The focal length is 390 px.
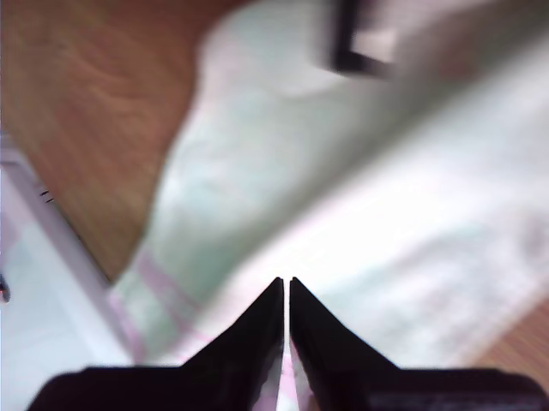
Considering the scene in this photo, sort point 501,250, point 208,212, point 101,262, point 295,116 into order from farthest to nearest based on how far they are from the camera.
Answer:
point 101,262, point 208,212, point 295,116, point 501,250

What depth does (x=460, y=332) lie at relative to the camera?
16.4 centimetres

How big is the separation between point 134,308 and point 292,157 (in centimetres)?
16.9

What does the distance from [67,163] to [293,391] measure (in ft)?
0.787

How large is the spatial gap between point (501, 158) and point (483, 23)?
54 mm

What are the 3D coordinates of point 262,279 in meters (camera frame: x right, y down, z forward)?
(-0.010, 0.041, 0.218)

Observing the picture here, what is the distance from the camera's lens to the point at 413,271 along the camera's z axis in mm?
173

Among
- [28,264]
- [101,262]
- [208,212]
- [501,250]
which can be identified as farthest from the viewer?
[28,264]

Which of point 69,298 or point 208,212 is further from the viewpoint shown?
point 69,298

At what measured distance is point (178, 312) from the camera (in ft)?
0.843

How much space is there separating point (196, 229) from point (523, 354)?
0.177m

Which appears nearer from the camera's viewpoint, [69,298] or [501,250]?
[501,250]

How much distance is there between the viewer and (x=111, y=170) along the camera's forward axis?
0.280m

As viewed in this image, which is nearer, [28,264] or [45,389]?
[45,389]

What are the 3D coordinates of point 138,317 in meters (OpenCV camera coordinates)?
(-0.101, 0.078, 0.278)

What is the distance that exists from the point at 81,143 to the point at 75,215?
2.25 inches

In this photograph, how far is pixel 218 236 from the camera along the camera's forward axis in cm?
23.2

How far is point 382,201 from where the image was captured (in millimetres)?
178

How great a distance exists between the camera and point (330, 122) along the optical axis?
189 millimetres

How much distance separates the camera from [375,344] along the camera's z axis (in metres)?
0.185

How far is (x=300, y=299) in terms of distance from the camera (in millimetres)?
110

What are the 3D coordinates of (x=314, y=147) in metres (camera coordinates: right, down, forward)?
(0.017, -0.030, 0.194)

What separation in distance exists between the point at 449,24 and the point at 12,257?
395 millimetres
